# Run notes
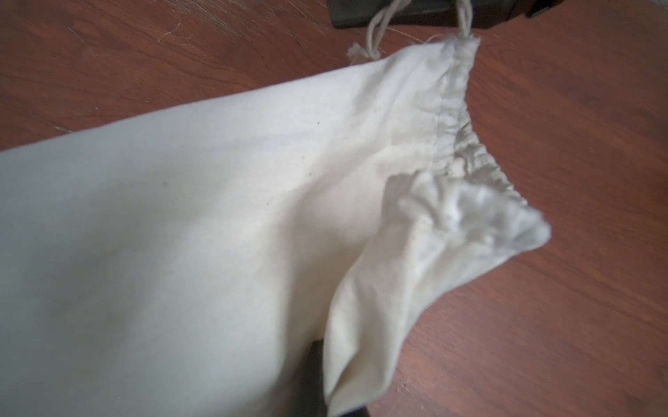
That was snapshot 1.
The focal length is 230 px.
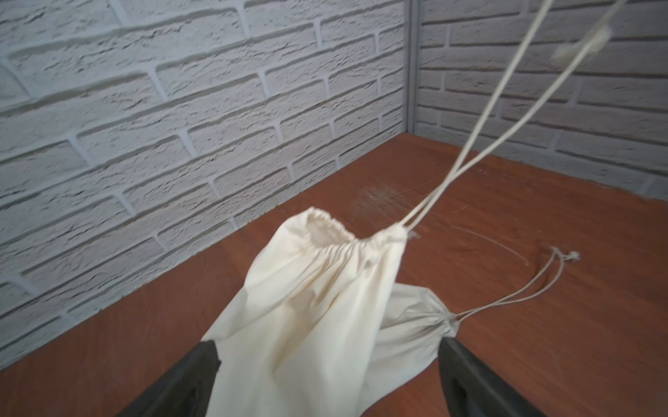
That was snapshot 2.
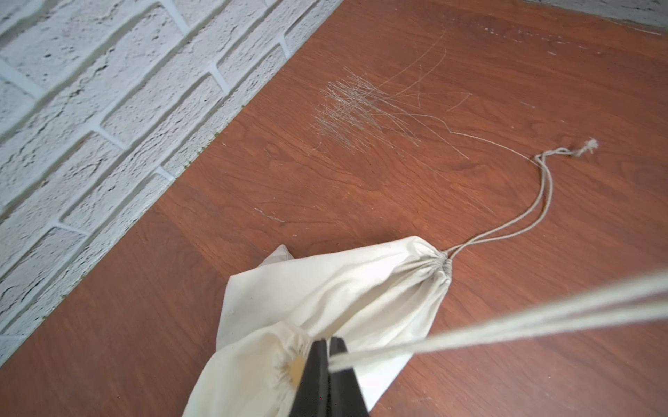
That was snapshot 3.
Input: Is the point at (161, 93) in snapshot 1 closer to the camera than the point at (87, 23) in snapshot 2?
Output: yep
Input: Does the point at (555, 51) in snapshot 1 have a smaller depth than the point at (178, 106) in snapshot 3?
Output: yep
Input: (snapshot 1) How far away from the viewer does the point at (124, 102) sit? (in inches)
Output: 7.9 in
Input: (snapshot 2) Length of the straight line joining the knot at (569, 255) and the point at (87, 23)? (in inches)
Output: 28.2 in
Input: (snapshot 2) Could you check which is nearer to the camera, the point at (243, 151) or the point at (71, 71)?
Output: the point at (71, 71)
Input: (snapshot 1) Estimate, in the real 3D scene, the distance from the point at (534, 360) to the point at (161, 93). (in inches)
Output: 14.3 in
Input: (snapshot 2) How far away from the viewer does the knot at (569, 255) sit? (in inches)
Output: 13.0 in
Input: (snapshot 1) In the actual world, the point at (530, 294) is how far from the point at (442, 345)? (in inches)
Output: 3.4 in
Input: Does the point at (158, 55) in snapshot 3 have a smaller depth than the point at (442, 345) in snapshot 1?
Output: nope
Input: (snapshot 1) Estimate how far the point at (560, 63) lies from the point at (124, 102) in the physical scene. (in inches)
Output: 17.4 in
